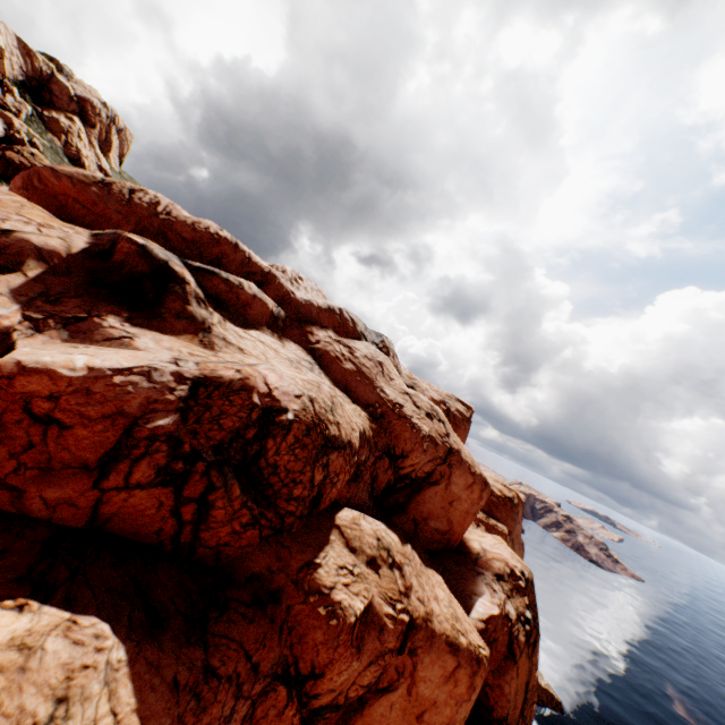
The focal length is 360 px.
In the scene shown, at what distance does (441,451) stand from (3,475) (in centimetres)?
2785

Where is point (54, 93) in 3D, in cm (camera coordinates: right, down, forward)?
(-5817, -5089, 6856)

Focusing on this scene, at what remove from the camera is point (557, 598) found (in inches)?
3004

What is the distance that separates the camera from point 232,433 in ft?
55.6

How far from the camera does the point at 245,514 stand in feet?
56.1

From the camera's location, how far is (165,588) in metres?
14.5

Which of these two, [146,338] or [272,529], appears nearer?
[272,529]

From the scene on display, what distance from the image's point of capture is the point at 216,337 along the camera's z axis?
22.8m

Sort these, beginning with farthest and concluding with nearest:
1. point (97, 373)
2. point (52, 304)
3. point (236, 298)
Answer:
point (236, 298) > point (52, 304) > point (97, 373)

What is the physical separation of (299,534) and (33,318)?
17004 millimetres

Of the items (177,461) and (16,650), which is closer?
(16,650)

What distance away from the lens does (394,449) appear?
29797 mm

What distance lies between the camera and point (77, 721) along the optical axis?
30.8 ft

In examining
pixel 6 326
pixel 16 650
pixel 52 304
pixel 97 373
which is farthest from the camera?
pixel 52 304

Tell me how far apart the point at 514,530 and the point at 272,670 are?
158 ft

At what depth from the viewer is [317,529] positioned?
20.5 meters

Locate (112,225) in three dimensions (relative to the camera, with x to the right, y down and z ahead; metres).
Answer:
(-19.52, -10.67, 28.33)

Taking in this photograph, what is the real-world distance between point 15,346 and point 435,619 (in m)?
25.9

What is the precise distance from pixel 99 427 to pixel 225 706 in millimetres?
11953

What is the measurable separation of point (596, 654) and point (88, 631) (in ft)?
259

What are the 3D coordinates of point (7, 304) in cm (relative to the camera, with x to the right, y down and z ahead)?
(-1681, -276, 1716)

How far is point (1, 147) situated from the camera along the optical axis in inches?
2131

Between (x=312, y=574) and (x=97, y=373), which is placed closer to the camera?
(x=97, y=373)
